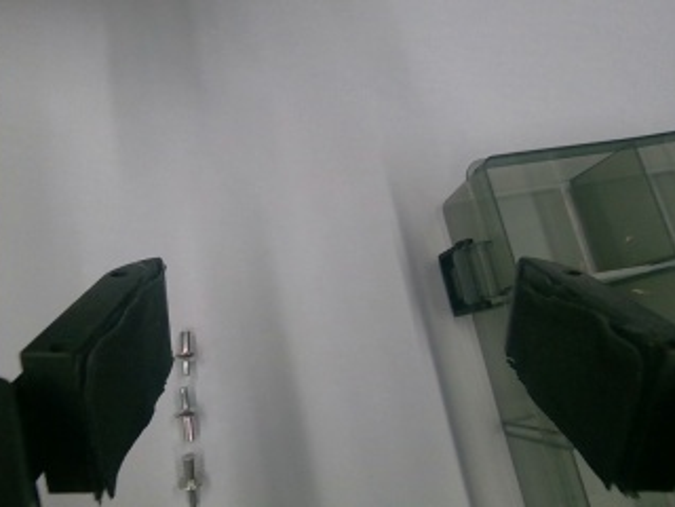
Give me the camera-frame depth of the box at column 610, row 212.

7.9 inches from the camera.

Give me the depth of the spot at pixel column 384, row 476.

7.0 inches from the camera.

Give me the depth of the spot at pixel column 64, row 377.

2.3 inches from the camera.

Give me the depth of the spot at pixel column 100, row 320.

2.6 inches from the camera.

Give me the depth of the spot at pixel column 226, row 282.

7.2 inches from the camera.

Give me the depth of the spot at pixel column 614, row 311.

2.9 inches from the camera.

